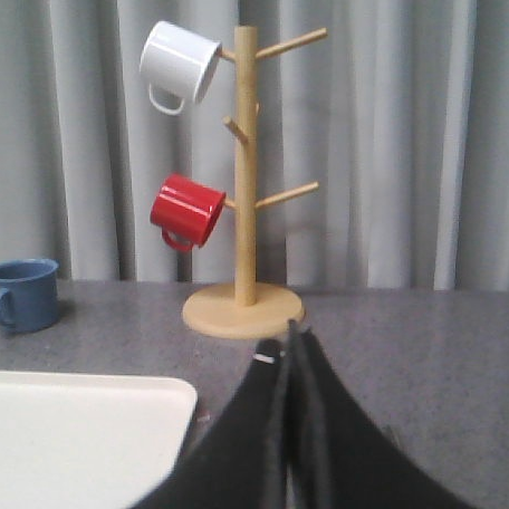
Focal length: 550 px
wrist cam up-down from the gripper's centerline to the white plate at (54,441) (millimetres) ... down 243
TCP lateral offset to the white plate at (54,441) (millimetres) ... left 185
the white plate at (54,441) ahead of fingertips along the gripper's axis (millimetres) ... 255
